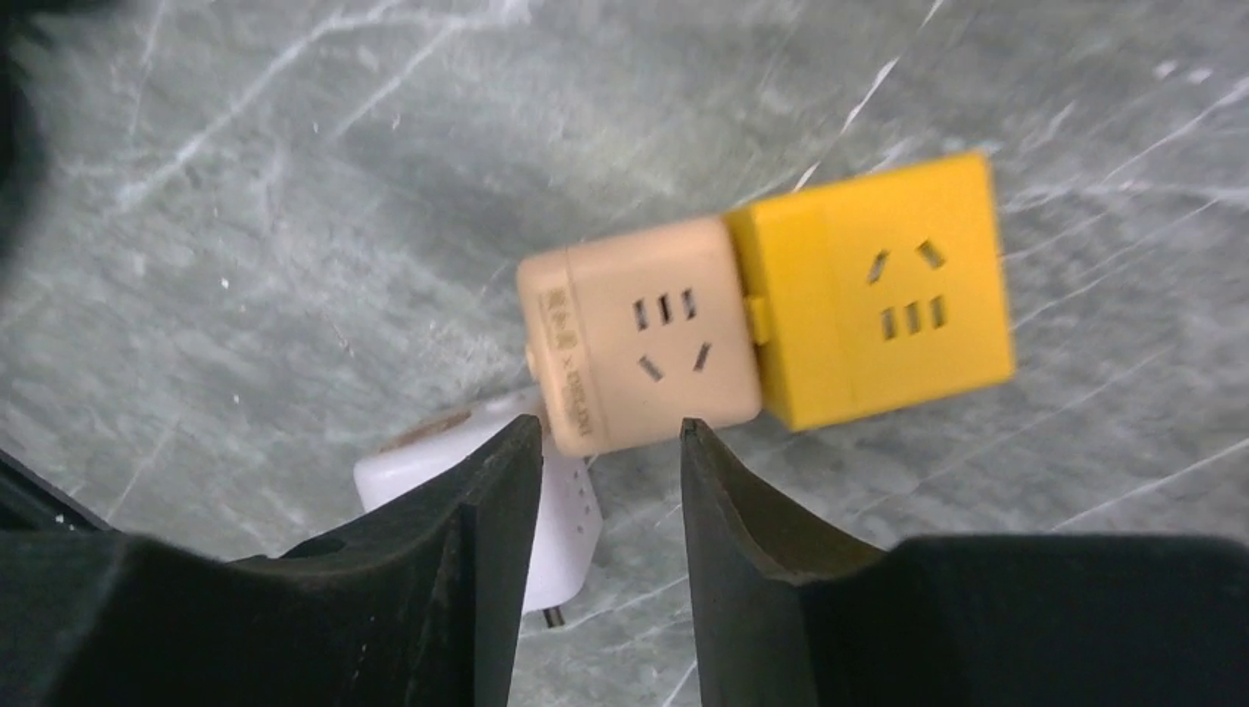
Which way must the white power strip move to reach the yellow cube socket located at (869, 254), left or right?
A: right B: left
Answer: A
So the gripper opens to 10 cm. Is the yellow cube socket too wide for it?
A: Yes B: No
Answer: B
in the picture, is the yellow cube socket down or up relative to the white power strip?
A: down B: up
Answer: B
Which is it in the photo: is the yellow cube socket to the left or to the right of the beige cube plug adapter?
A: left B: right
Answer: B
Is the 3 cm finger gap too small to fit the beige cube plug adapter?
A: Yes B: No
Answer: A
